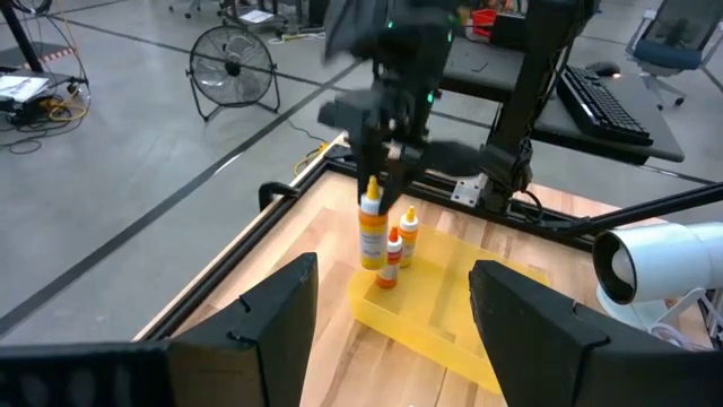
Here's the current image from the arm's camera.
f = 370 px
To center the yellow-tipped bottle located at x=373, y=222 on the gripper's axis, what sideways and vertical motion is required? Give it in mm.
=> left 1mm, down 105mm
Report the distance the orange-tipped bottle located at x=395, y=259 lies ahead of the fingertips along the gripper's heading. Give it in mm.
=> 387mm
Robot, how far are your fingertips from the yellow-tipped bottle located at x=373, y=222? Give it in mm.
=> 312mm
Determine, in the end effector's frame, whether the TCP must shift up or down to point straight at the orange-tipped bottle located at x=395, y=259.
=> down
